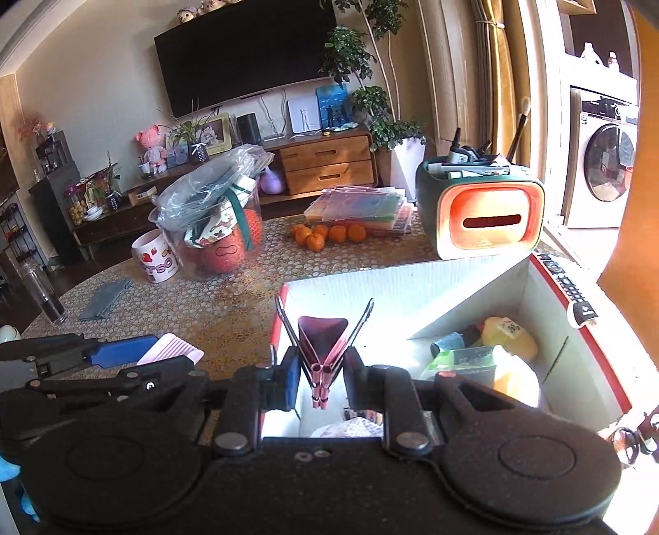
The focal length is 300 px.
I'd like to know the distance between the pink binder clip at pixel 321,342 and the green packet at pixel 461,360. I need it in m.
Approx. 0.187 m.
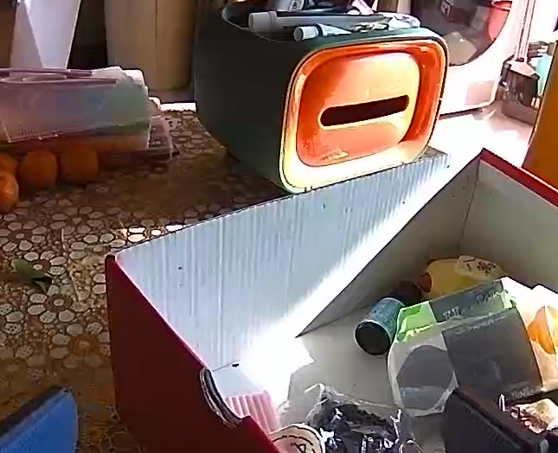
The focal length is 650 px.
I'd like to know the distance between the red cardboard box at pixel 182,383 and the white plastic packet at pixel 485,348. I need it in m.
Approx. 0.171 m.
